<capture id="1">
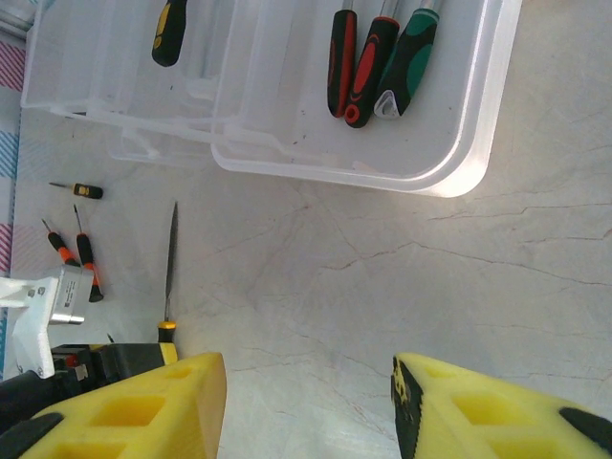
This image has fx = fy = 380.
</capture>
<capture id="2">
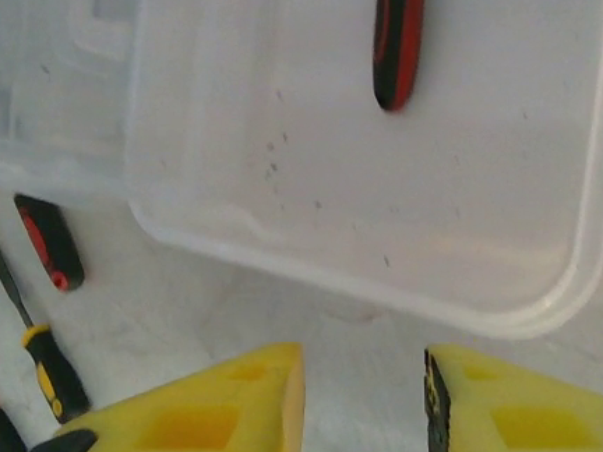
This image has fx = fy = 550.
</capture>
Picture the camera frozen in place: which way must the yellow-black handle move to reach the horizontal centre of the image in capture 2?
right
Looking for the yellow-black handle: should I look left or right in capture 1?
left
